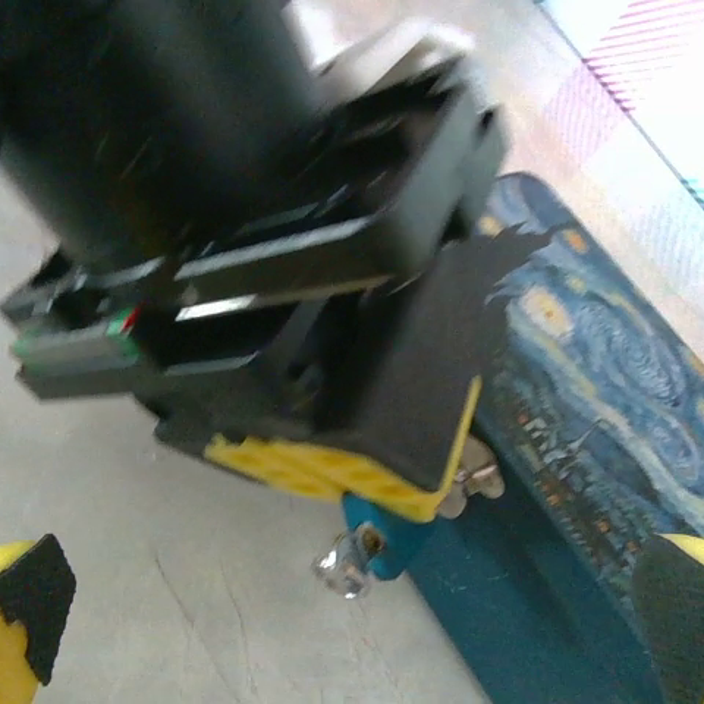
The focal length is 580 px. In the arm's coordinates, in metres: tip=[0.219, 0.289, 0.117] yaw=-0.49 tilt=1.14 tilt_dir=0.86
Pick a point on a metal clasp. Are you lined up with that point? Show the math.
Metal clasp: pixel (474, 480)
Going straight down, the gripper lands at: (193, 663)
Error right in the image ≈ 0.059 m
Error up in the image ≈ 0.042 m
Image right, in the arm's axes = (cos(yaw), sin(yaw)) = (cos(-0.49), sin(-0.49)) = (0.882, -0.471)
Image up, in the arm's axes = (-sin(yaw), cos(yaw)) = (0.471, 0.882)
Move = error right × image right + error up × image up = 0.059 × (0.882, -0.471) + 0.042 × (0.471, 0.882) = (0.072, 0.009) m
Target = tip + move = (0.219, 0.289) + (0.072, 0.009) = (0.291, 0.298) m
Distance to move = √(0.072² + 0.009²) = 0.073 m
Lined up (within 0.02 m)? 0.073 ≥ 0.02, so no
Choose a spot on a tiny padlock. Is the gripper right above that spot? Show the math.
Tiny padlock: pixel (393, 531)
Going straight down, the gripper lands at: (193, 663)
Error right in the image ≈ 0.032 m
Error up in the image ≈ 0.024 m
Image right, in the arm's axes = (cos(yaw), sin(yaw)) = (cos(-0.49), sin(-0.49)) = (0.882, -0.471)
Image up, in the arm's axes = (-sin(yaw), cos(yaw)) = (0.471, 0.882)
Move = error right × image right + error up × image up = 0.032 × (0.882, -0.471) + 0.024 × (0.471, 0.882) = (0.040, 0.006) m
Target = tip + move = (0.219, 0.289) + (0.040, 0.006) = (0.259, 0.295) m
Distance to move = √(0.040² + 0.006²) = 0.040 m
Lined up (within 0.02 m)? 0.040 ≥ 0.02, so no
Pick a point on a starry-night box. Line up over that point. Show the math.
Starry-night box: pixel (625, 396)
Going straight down, the gripper lands at: (193, 663)
Error right in the image ≈ 0.120 m
Error up in the image ≈ 0.080 m
Image right, in the arm's axes = (cos(yaw), sin(yaw)) = (cos(-0.49), sin(-0.49)) = (0.882, -0.471)
Image up, in the arm's axes = (-sin(yaw), cos(yaw)) = (0.471, 0.882)
Move = error right × image right + error up × image up = 0.120 × (0.882, -0.471) + 0.080 × (0.471, 0.882) = (0.144, 0.014) m
Target = tip + move = (0.219, 0.289) + (0.144, 0.014) = (0.363, 0.303) m
Distance to move = √(0.144² + 0.014²) = 0.145 m
Lined up before moving (within 0.02 m)? 0.145 ≥ 0.02, so no
